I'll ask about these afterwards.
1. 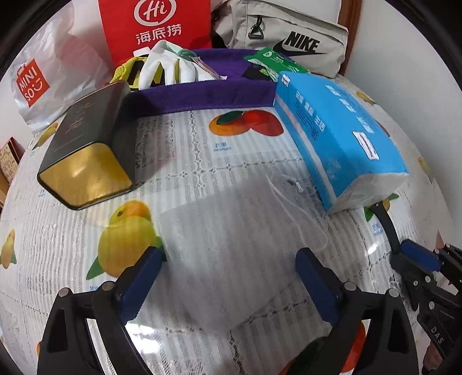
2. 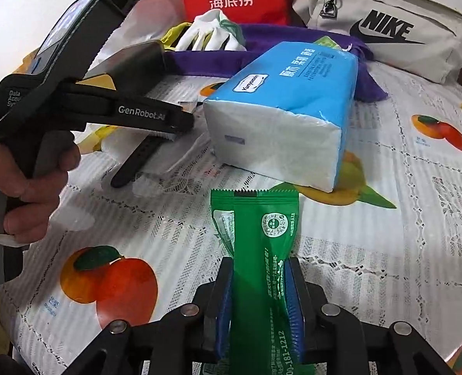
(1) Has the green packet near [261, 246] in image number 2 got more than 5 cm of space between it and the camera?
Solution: yes
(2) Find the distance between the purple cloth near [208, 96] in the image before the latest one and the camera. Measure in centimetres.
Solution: 18.3 cm or so.
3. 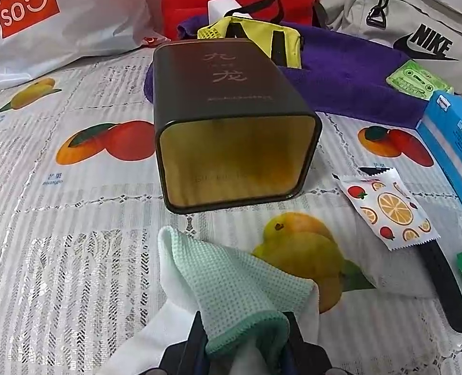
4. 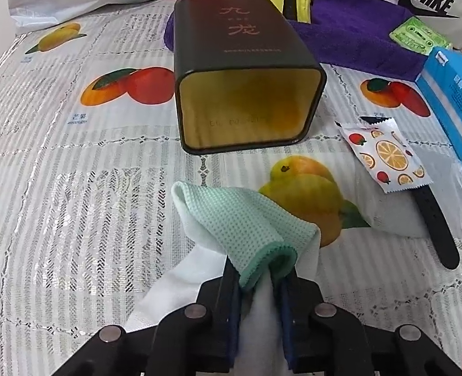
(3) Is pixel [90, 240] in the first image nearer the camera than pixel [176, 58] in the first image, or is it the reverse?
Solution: Pixel [90, 240] in the first image is nearer the lens.
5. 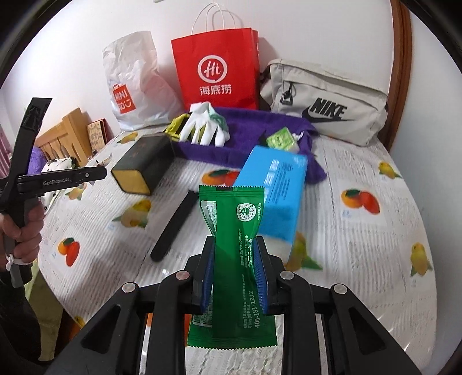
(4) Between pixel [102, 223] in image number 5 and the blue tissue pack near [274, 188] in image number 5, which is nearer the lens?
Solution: The blue tissue pack near [274, 188] in image number 5 is closest.
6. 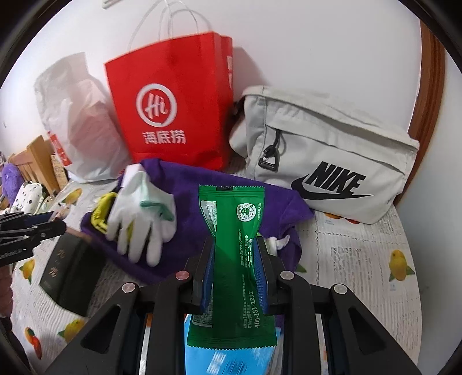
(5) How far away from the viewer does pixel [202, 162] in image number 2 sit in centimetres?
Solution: Its depth is about 18.6 cm.
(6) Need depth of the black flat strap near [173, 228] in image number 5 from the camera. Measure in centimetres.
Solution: It's about 24.5 cm away.
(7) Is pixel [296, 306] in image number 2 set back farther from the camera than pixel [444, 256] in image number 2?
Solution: no
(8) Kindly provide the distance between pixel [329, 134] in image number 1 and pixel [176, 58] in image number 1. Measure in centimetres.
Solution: About 22.1 cm apart.
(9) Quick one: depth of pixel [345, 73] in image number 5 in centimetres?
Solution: About 32.3 cm.
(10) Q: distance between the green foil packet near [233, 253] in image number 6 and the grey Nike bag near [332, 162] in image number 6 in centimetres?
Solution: ~20.2 cm
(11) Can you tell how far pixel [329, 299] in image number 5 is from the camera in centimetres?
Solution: Roughly 6.2 cm from the viewpoint.
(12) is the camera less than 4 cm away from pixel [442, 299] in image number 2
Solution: no
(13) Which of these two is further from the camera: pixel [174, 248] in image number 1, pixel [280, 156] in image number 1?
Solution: Pixel [280, 156] in image number 1, it's more distant.
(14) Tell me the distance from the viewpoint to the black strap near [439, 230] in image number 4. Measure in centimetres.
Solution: It's about 14.3 cm away.
